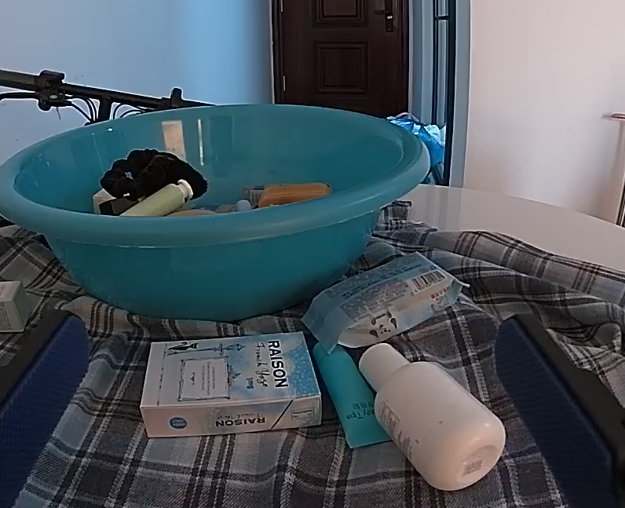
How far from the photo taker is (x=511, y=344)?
0.331ft

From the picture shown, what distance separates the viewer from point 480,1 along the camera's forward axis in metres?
1.331

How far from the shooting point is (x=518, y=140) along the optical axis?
59.53 inches

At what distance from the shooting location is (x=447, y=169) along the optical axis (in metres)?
2.672

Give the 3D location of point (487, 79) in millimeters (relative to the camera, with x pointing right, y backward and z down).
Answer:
(587, -1442, -555)

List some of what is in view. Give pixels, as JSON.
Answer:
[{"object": "teal basin", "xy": [204, 256]}]

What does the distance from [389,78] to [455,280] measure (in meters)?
4.108

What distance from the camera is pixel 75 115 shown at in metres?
1.396

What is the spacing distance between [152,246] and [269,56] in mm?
4154

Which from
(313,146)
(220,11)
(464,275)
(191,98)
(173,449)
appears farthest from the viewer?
(220,11)

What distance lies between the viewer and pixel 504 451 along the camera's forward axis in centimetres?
20.4

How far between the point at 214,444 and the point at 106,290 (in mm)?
128

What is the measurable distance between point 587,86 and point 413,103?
2552 millimetres

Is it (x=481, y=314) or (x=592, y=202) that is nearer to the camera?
(x=481, y=314)

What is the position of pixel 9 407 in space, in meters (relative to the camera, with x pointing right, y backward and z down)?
(-0.050, -0.068, 0.028)

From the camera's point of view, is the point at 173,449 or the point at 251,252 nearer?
the point at 173,449

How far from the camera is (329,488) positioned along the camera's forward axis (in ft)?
0.662

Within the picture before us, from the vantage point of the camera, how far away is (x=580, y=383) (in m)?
0.078
